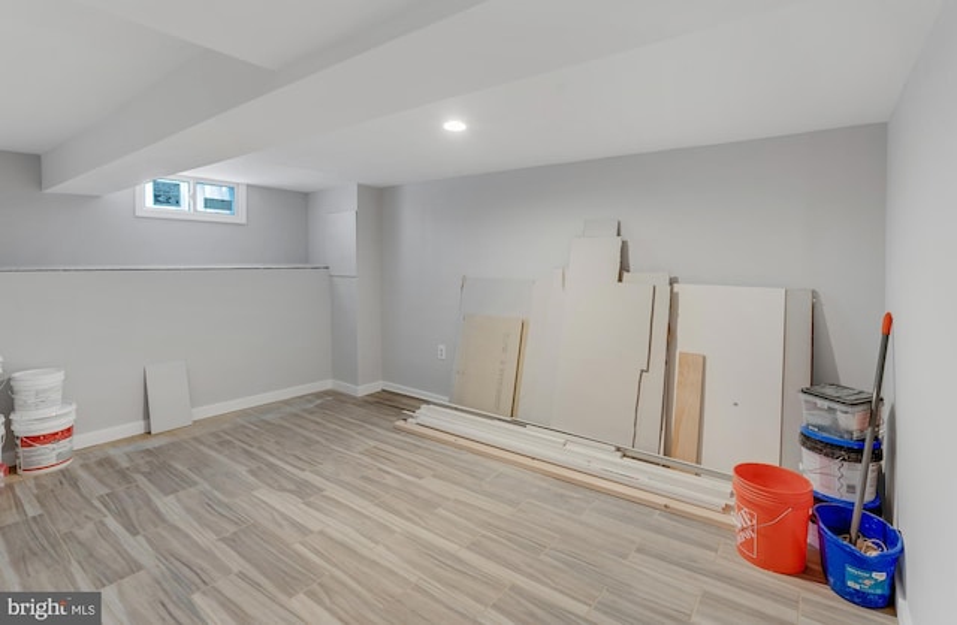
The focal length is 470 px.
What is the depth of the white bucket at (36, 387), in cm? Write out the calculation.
Edges: (8, 381), (64, 381)
Physical span ≈ 37.6 cm
Apparent span = 64 - 8 = 56 px
Depth = focal length × physical span / apparent span = 470 × 37.6 / 56 = 315.6 cm
